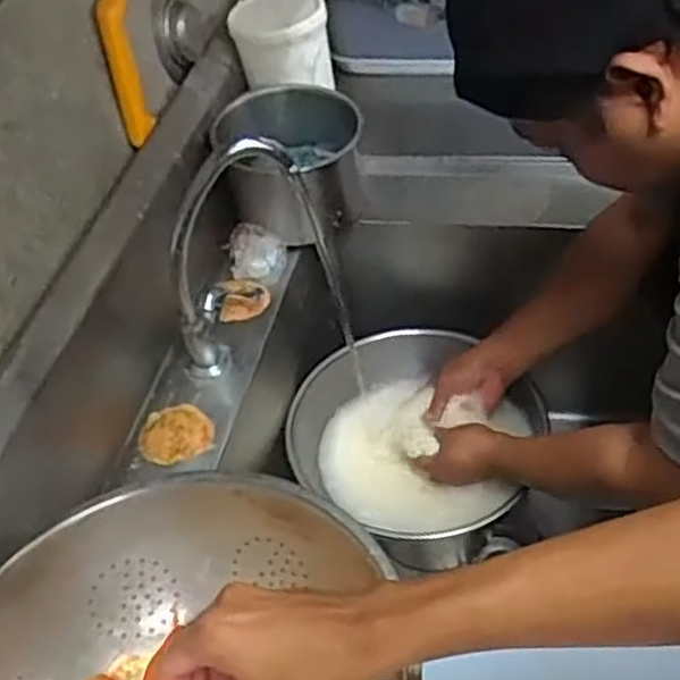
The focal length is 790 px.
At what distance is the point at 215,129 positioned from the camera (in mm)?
959

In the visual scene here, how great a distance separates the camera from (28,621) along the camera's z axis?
59.5 cm

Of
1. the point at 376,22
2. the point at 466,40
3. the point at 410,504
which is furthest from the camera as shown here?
the point at 376,22

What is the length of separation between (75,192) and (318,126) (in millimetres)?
357

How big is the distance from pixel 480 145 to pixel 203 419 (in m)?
0.530

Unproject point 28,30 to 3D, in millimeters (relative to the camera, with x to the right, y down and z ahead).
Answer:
(-261, -260, 751)

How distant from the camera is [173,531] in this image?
0.627 metres

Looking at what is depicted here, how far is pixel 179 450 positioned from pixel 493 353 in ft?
1.271

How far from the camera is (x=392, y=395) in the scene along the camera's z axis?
1029 mm

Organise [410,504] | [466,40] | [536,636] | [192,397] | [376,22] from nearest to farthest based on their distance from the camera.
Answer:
[536,636] → [466,40] → [192,397] → [410,504] → [376,22]

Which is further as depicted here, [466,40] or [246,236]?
[246,236]

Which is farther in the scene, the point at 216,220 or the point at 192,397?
the point at 216,220

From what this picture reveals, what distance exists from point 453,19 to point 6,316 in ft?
1.413

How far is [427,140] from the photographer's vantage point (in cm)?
106.8

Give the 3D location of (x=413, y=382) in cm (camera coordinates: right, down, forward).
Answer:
(10.4, 6.0, 108.7)

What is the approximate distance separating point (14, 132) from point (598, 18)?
1.592ft

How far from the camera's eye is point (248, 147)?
72.6 centimetres

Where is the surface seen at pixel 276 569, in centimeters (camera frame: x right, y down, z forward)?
(-5.0, 18.5, 62.7)

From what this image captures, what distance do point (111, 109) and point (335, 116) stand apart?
0.287m

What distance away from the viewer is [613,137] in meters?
0.558

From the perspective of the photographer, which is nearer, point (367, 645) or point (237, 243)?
point (367, 645)

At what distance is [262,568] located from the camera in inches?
24.89

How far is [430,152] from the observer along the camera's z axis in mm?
1072
